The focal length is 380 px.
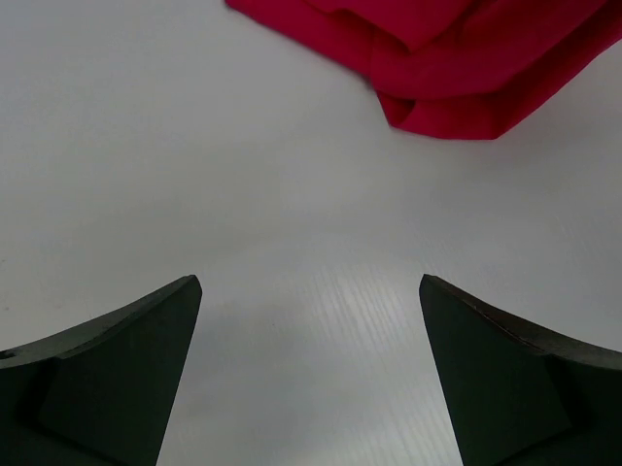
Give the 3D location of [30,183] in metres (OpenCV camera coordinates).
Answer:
(-0.206, -0.040, 0.275)

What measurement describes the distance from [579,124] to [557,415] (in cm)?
32.4

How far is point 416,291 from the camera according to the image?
27.1 cm

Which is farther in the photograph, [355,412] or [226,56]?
[226,56]

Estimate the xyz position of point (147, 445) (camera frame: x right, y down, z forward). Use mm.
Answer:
(-46, 57, 104)

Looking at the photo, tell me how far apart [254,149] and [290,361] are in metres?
0.16

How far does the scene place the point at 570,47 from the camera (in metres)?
0.23

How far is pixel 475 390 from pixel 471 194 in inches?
8.56

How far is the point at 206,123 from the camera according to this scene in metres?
0.29

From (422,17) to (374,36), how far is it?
0.127 ft

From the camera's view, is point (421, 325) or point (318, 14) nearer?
point (421, 325)

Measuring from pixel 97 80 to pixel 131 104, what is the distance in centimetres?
3.6

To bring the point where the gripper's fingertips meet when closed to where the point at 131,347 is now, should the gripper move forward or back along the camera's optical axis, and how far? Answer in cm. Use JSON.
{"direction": "back", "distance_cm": 5.4}

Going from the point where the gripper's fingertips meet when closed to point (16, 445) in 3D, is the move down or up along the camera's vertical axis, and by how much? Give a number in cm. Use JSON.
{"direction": "down", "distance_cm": 1.7}

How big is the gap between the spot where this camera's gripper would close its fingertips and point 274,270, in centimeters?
12.2

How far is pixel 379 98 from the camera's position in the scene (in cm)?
30.3

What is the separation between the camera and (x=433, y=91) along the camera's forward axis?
0.28 metres

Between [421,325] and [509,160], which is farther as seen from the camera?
[509,160]

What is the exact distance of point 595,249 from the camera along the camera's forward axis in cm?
28.6

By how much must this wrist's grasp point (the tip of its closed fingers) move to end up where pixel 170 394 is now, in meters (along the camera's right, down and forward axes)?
(-0.044, 0.033, -0.028)

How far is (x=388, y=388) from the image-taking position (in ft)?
0.84

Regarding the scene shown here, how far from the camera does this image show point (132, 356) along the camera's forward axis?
9.6 cm

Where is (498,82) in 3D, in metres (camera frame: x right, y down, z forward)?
(0.131, -0.111, 0.267)

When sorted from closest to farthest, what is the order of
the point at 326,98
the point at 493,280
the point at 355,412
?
the point at 355,412 → the point at 493,280 → the point at 326,98

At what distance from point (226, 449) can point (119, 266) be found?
0.468 ft

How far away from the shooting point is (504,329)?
0.297 ft

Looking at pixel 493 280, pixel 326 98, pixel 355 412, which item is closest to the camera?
pixel 355 412
